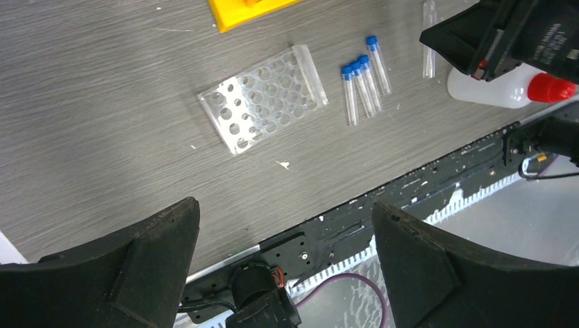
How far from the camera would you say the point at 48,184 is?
0.315 meters

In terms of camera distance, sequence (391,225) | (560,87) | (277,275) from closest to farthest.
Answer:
(391,225) < (560,87) < (277,275)

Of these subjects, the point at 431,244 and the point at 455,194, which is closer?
the point at 431,244

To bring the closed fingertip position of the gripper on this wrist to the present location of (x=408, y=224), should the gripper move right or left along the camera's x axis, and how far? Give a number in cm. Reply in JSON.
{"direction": "right", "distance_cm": 4.5}

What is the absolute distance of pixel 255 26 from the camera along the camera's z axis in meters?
0.333

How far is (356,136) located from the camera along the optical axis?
42.9cm

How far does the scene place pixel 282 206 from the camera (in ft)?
1.398

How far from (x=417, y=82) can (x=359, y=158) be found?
141mm

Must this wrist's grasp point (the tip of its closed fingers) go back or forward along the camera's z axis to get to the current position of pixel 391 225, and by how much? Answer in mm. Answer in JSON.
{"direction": "back", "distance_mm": 32}

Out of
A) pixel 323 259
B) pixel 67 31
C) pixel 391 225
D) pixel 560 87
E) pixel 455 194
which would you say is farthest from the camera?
pixel 455 194

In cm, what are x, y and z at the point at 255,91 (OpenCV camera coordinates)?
(-4.0, -8.8, 35.0)

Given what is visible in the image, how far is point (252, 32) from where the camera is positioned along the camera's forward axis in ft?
1.094

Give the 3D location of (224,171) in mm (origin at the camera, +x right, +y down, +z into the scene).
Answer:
(-83, 8, 379)

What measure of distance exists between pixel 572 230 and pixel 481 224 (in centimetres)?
35.6

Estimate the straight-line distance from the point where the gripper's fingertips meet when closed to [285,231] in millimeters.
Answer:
304

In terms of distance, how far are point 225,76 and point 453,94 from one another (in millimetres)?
348

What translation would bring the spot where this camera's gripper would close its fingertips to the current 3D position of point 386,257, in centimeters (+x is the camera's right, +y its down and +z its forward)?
(4.3, 2.1, -2.6)

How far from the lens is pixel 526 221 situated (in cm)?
65.8

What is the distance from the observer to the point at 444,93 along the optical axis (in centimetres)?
45.9

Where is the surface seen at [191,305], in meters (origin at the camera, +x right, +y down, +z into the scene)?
(-0.139, 0.199, 0.419)

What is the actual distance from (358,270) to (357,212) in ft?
0.392

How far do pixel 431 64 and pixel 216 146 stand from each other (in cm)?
33.2

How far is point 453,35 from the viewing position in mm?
305

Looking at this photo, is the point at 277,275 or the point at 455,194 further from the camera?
the point at 455,194

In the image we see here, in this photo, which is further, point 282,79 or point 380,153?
point 380,153

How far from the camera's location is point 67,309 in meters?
0.061

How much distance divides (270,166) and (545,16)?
307 mm
